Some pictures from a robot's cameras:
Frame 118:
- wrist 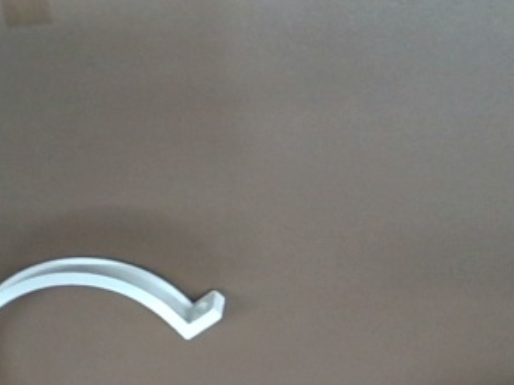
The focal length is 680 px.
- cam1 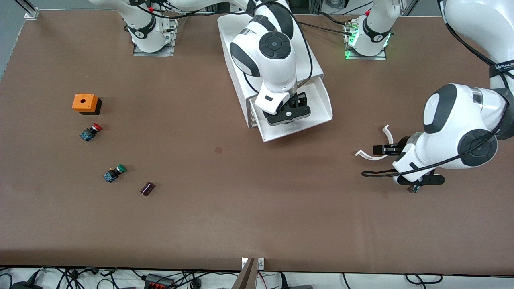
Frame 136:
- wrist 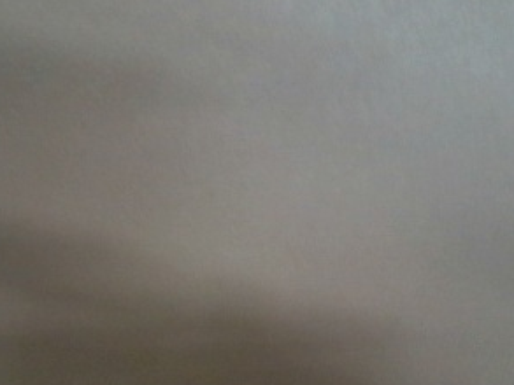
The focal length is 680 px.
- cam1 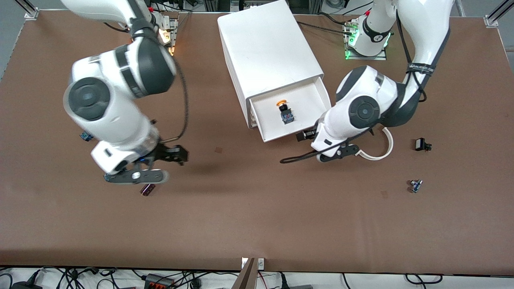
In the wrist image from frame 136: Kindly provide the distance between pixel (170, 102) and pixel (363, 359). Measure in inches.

6.6 inches

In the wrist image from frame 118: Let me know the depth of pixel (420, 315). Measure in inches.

16.0 inches

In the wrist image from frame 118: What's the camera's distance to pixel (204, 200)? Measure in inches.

14.8 inches

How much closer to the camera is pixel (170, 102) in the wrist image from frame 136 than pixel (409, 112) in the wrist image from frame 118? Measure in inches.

2.3 inches

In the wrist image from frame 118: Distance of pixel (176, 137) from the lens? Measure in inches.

14.4 inches

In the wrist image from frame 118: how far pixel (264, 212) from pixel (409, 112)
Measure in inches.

3.6 inches

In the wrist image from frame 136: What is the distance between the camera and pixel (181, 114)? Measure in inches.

12.4 inches

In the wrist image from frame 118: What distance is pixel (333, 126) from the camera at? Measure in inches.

14.6 inches

